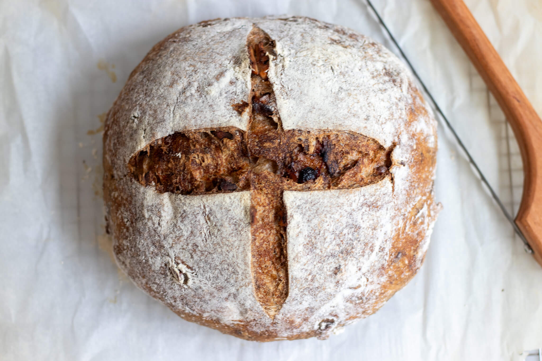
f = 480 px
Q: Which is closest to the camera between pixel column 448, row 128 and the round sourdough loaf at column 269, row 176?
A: the round sourdough loaf at column 269, row 176
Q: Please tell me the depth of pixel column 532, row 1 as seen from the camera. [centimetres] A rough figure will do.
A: around 43 centimetres
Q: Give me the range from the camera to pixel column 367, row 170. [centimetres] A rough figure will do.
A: around 32 centimetres
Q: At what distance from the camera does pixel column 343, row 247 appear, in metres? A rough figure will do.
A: around 0.32 metres
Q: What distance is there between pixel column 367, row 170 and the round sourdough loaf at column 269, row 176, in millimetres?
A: around 67 millimetres
